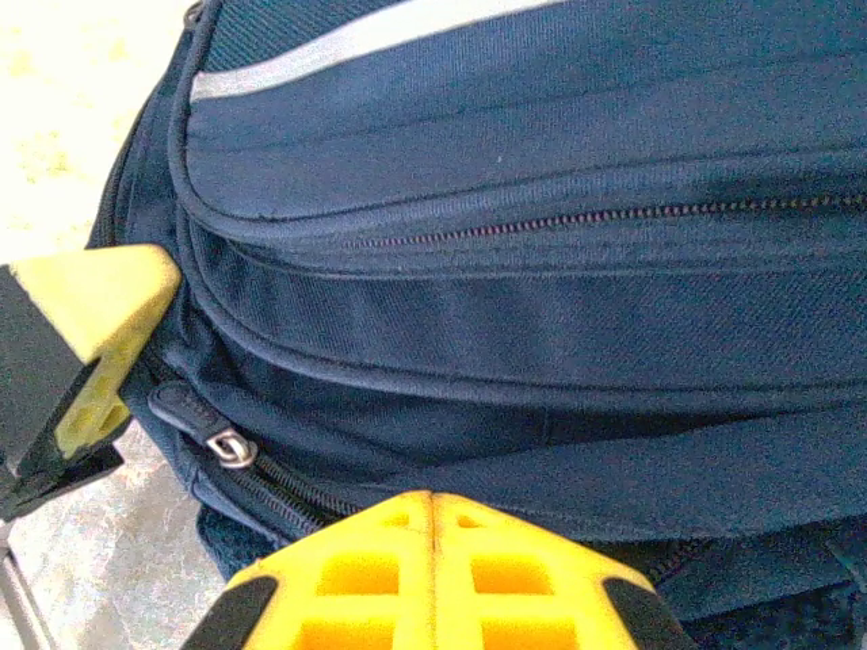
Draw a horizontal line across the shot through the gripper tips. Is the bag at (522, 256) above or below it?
Above
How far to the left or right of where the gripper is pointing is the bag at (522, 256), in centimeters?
Right by 1.8 centimeters
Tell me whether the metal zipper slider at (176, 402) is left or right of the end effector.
Left
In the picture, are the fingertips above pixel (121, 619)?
Yes
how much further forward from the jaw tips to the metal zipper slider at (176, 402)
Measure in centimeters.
6.0 centimeters
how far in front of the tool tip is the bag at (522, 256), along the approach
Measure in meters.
0.043 meters
